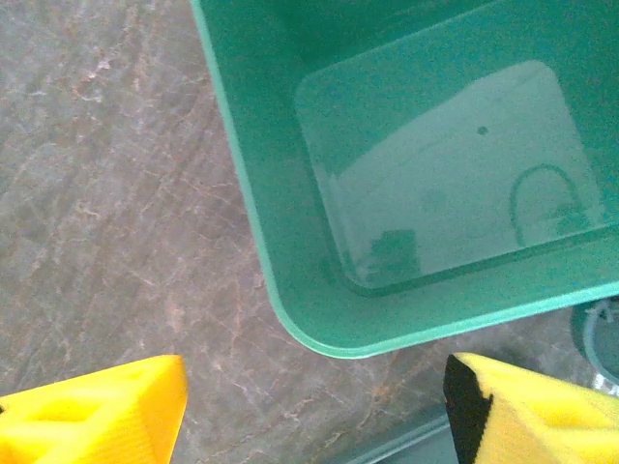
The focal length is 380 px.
What's the depth to point 495,229? Roughly is fine. I'd say 21 centimeters.
Checking: how far is point 43,191 from my camera right now? Roughly is fine. Maybe 29 centimeters.
Which one is more in the foreground, point 73,282 or point 435,251? Point 435,251 is closer to the camera.
